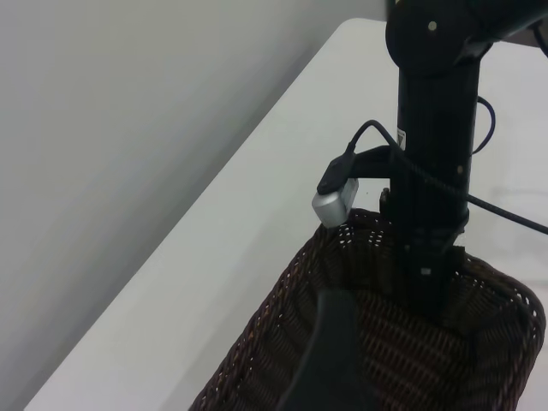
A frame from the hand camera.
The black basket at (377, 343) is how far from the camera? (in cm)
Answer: Approx. 58.3 cm
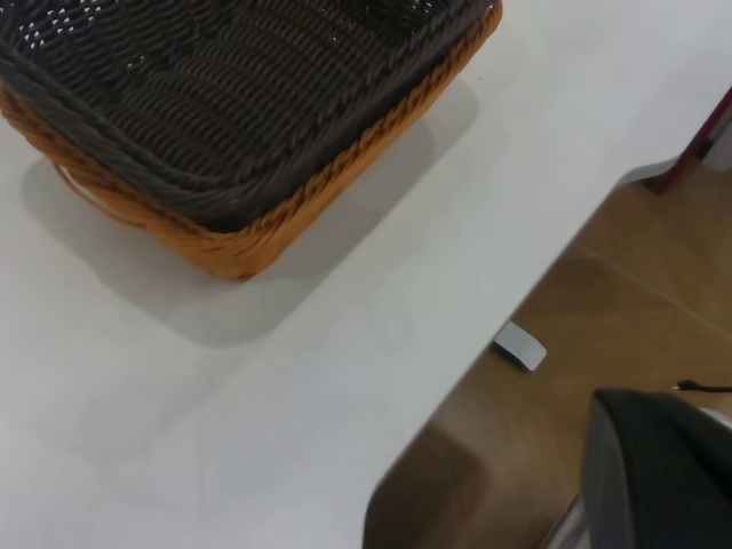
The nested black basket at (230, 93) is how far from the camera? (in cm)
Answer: Approx. 53.1 cm
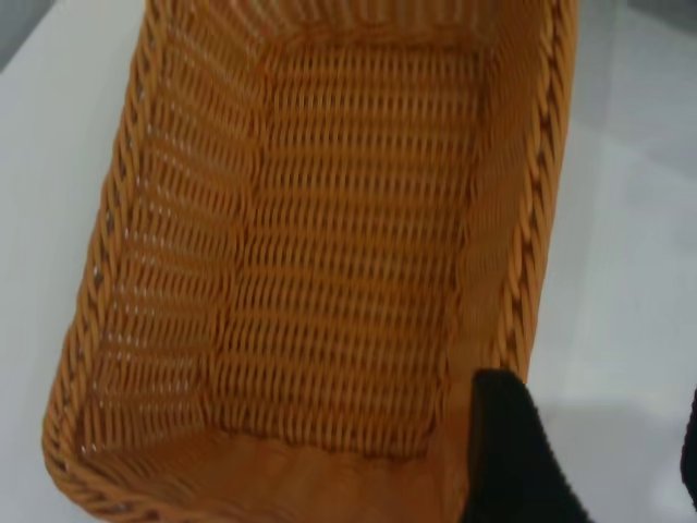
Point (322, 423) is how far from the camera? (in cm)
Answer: Approx. 36.1 cm
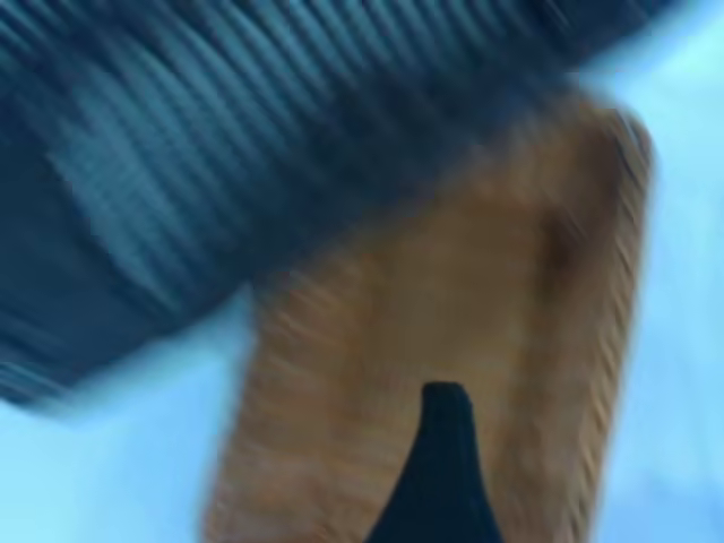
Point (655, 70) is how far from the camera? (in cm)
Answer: Approx. 49.2 cm
